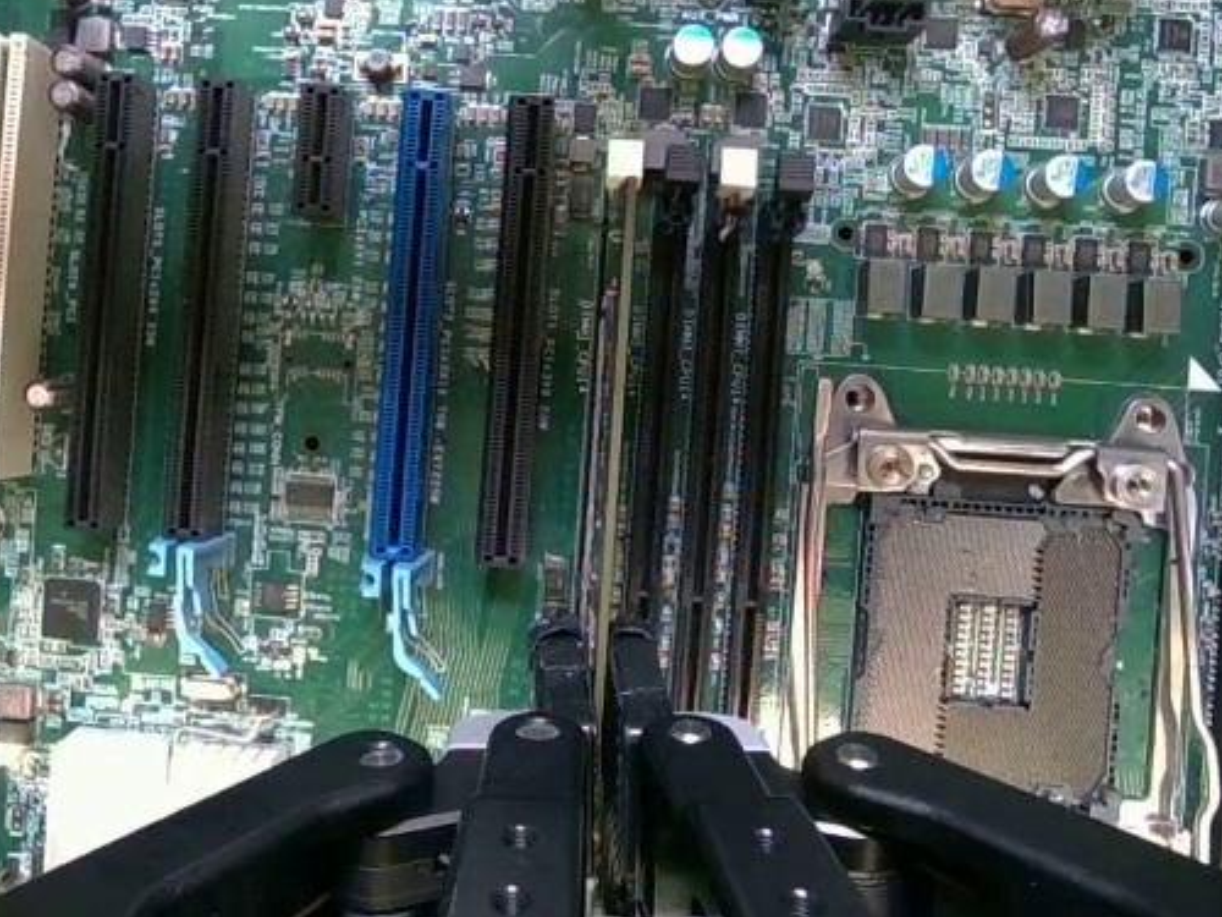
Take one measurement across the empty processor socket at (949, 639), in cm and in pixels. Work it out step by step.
Physical size ≈ 4.8 cm
Edge pixels: (860, 631), (1111, 656)
Size in the image = √((1111 − 860)² + (656 − 631)²) = 252 px
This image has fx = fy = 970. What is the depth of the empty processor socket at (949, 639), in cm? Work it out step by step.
Depth = focal length × physical size / size in the image = 970 × 4.8 / 252 = 18.5 cm
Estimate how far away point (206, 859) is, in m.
0.083
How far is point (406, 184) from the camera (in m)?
0.185
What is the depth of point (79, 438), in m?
0.186
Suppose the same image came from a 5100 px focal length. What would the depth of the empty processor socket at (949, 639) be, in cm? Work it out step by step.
Depth = focal length × physical size / size in the image = 5100 × 4.8 / 252 = 97.1 cm
